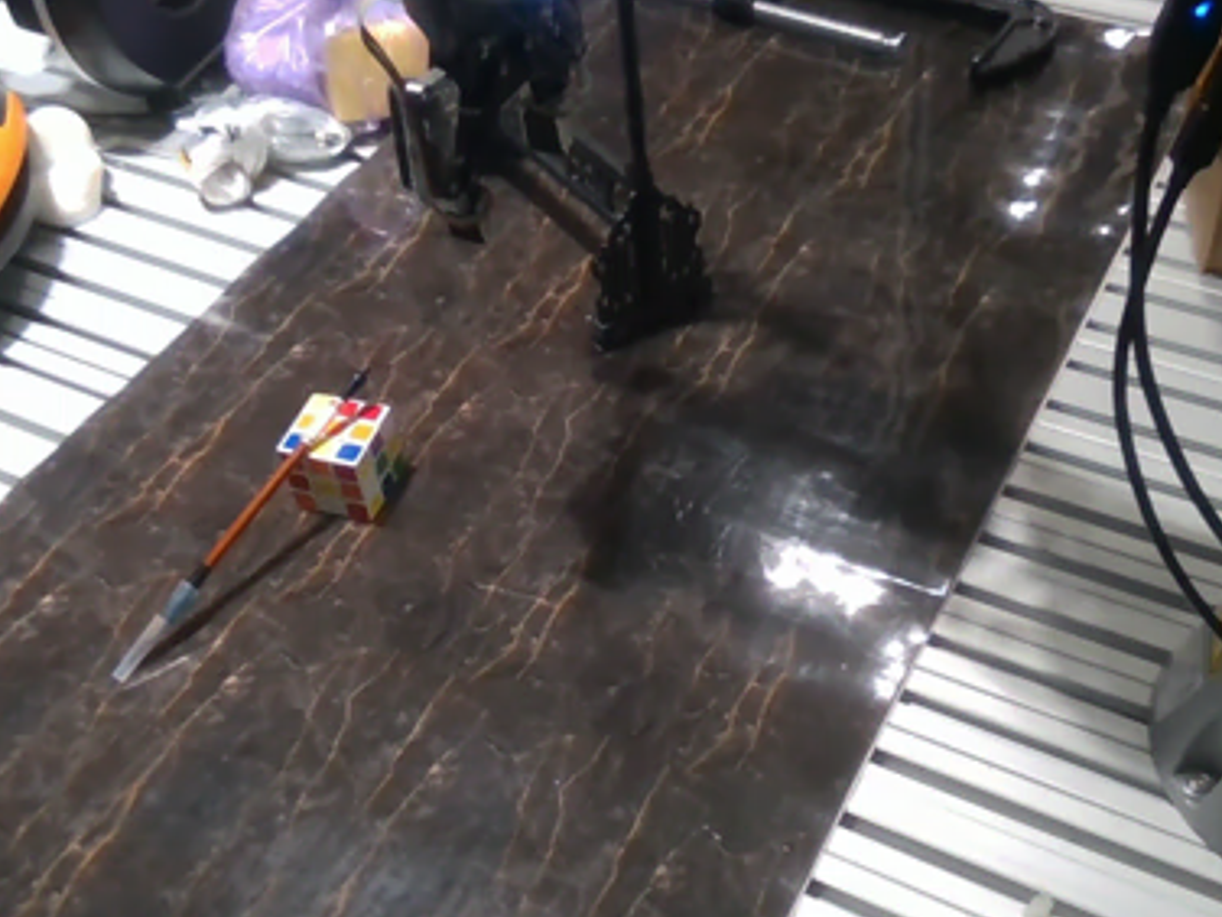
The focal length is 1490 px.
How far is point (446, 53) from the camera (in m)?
0.730
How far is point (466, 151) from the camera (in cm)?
75.9
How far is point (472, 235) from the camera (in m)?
0.798
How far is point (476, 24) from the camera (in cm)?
71.6
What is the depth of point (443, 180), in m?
0.747
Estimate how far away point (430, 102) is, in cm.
71.6
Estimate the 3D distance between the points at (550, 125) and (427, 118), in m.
0.134
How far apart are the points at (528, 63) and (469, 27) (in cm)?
7.1
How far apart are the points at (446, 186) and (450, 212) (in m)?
0.033
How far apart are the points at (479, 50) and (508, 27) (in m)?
0.026
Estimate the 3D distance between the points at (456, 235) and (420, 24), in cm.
11.4
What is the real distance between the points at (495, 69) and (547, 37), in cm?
9.4
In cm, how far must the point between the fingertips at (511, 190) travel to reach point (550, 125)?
4.6
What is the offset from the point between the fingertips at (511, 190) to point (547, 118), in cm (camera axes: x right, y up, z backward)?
1.9, 4.2, -0.9
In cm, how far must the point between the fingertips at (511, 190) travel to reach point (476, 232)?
5.0
